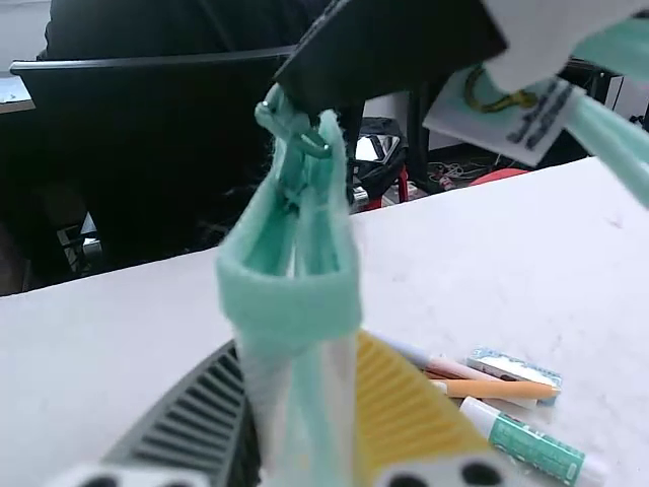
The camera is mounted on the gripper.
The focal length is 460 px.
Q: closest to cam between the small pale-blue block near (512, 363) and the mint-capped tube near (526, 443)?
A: the mint-capped tube
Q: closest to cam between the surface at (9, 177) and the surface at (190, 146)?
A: the surface at (190, 146)
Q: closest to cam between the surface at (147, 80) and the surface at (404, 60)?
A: the surface at (404, 60)
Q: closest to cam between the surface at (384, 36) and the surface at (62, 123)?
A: the surface at (384, 36)
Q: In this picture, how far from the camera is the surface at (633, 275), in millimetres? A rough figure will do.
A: 419 millimeters
